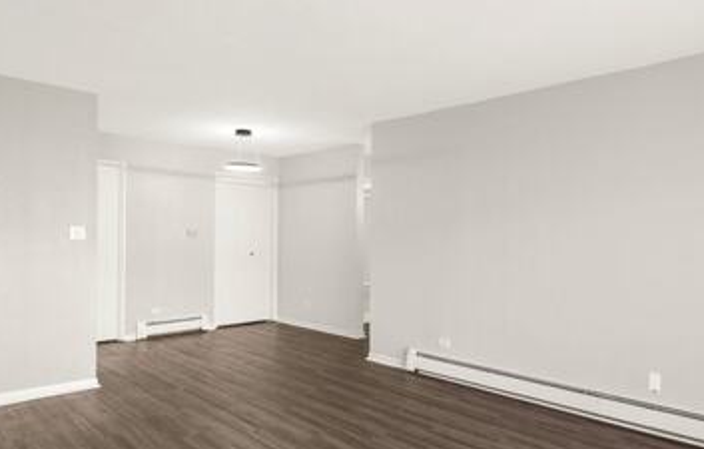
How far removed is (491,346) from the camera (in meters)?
4.69

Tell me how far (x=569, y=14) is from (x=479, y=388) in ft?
10.7

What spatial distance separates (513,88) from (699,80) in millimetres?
1383

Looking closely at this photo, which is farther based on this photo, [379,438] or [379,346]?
[379,346]

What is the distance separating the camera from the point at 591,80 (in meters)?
4.08

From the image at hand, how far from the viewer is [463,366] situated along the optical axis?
486 cm

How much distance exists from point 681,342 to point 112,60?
181 inches

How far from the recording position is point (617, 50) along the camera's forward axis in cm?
351

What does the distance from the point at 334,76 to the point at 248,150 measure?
381 cm

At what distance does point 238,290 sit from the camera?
7985 mm

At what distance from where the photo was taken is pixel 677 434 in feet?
11.4

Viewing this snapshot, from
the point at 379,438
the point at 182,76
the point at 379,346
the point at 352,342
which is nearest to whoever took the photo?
the point at 379,438

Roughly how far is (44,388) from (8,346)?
0.47m

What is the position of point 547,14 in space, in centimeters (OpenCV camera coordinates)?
(114, -121, 298)

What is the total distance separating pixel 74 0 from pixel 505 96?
3394 millimetres

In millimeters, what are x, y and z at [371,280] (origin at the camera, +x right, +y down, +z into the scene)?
(242, 640, 5822)

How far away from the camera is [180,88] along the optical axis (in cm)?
462

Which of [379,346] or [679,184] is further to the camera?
[379,346]

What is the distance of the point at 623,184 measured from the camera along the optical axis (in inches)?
153

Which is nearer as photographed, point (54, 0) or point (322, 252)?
point (54, 0)

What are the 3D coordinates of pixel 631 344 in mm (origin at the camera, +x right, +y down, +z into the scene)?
(2109, 904, 3773)

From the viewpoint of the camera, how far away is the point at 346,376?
517 cm

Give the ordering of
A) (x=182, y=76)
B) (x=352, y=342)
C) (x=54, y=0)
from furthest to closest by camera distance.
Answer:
(x=352, y=342)
(x=182, y=76)
(x=54, y=0)
